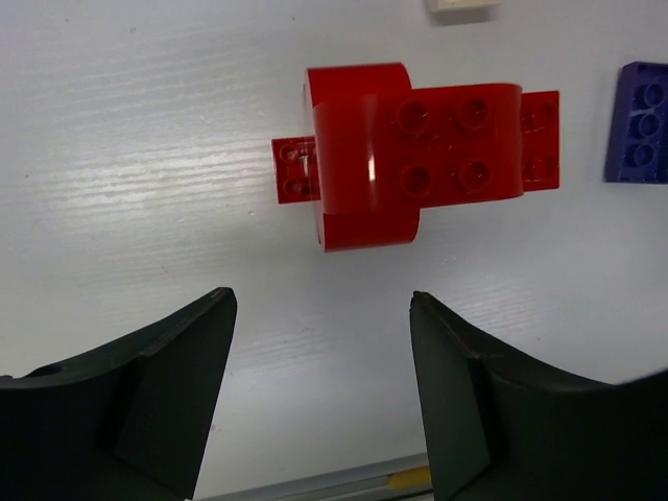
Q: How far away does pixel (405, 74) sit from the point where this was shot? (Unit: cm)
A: approx. 12.8 cm
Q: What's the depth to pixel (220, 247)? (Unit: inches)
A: approx. 8.7 in
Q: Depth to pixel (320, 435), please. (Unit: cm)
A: approx. 24.6 cm
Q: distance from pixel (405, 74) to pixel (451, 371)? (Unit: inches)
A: approx. 3.5 in
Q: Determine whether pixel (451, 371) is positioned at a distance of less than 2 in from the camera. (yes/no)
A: no
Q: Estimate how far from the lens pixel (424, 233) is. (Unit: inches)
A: approx. 9.1 in
